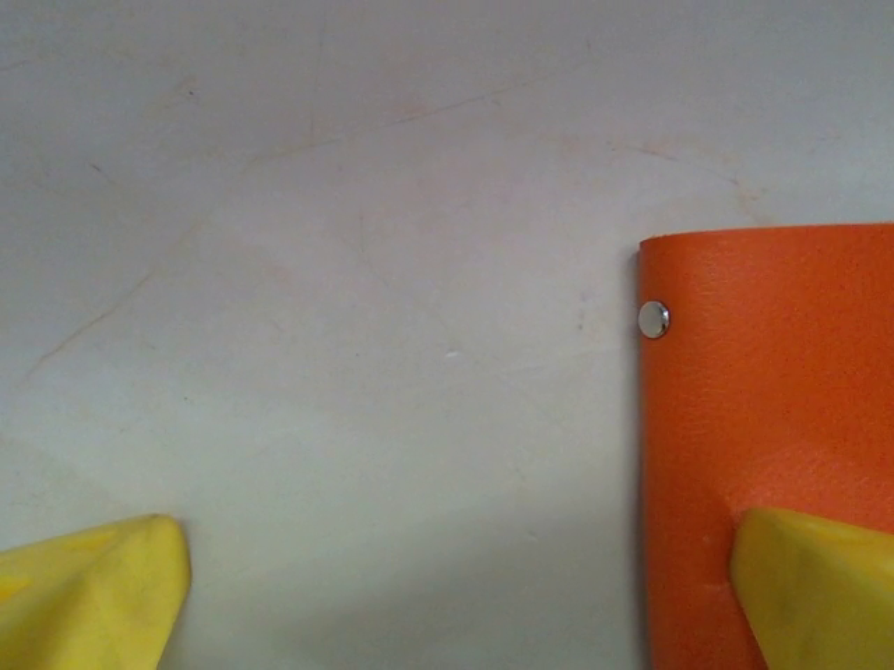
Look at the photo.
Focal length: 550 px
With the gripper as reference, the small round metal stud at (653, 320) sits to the right.
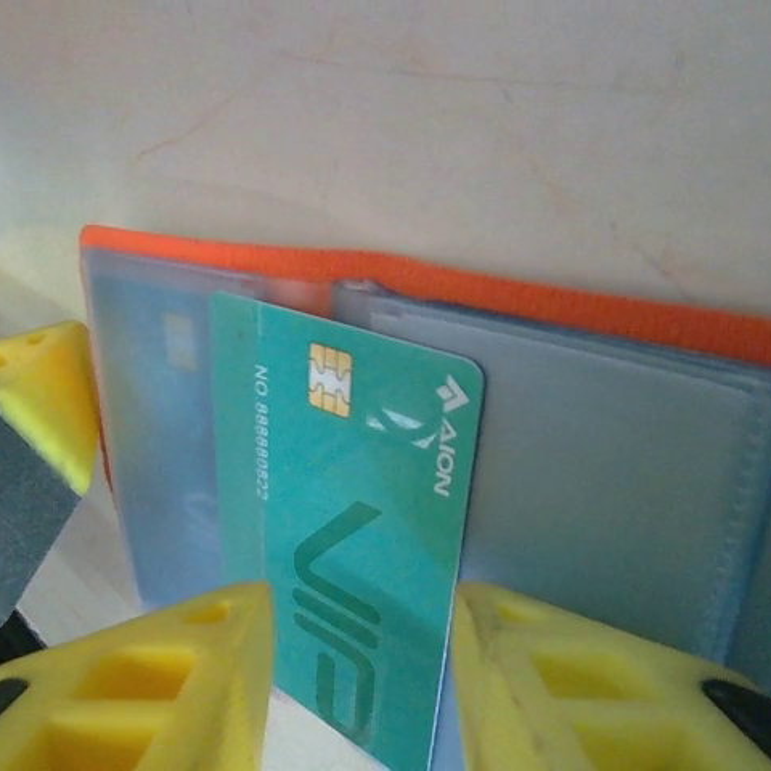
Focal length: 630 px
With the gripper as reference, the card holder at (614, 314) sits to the right.
